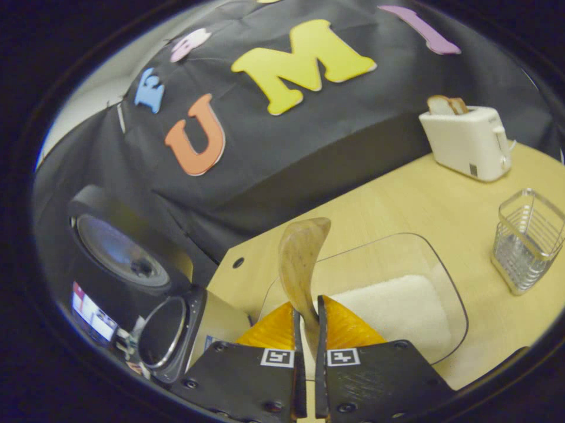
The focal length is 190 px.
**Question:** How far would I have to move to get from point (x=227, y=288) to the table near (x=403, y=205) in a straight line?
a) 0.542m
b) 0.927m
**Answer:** a

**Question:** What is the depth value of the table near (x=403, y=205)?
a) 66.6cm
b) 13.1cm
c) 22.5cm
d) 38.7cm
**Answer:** d

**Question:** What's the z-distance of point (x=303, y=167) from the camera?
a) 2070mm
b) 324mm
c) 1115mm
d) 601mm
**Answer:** d

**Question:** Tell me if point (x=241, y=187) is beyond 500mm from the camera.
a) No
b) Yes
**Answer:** b

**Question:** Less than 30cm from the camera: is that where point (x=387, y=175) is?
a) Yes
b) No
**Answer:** b

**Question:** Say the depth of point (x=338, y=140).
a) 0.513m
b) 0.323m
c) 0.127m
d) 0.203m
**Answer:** a

